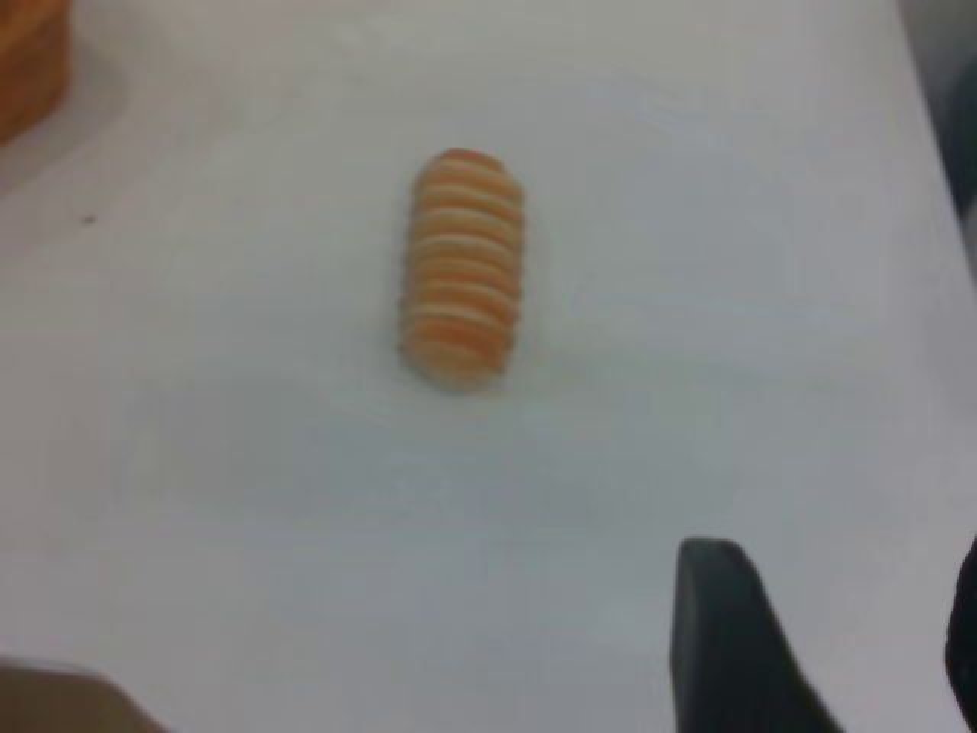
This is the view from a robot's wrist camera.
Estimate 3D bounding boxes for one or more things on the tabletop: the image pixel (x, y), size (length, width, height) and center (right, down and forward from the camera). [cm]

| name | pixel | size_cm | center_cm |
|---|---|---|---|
| orange striped bread roll | [466, 246] | [13.6, 5.9, 4.2] | [-1.4, -5.2, 49.7] |

